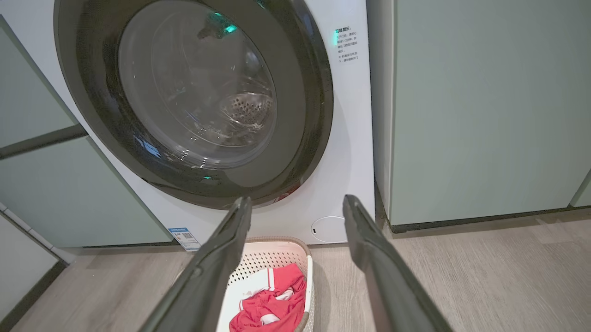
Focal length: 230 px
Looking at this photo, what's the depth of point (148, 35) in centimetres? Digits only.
37.0
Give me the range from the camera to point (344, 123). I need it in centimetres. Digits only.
41.0
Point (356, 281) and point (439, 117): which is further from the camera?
point (356, 281)
